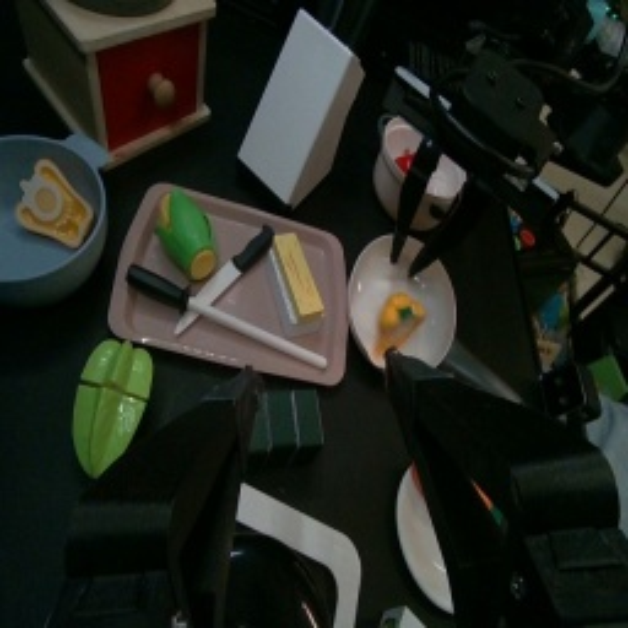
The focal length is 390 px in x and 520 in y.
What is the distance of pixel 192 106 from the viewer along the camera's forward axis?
18.48 inches

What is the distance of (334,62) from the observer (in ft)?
1.31

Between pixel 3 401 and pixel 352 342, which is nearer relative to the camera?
pixel 3 401

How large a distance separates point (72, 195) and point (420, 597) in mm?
397

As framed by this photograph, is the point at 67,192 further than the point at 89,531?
Yes

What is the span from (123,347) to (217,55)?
1.326ft

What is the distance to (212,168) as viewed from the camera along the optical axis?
454 mm

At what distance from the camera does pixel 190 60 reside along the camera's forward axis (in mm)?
430

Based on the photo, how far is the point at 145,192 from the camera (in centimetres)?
41.1

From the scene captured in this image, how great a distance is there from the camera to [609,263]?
5.430 ft

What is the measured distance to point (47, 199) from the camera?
0.34m

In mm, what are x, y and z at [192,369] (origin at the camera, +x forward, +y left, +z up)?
(337, 107, -34)

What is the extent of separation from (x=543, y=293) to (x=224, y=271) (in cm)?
91.6

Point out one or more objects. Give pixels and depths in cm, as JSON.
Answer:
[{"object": "pink board", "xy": [229, 295], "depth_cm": 37.7}]

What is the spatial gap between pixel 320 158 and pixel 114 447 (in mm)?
316

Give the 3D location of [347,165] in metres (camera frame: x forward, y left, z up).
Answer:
(0.530, -0.044, 0.157)

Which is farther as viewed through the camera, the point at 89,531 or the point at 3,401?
the point at 3,401

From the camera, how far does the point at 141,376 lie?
0.28 meters
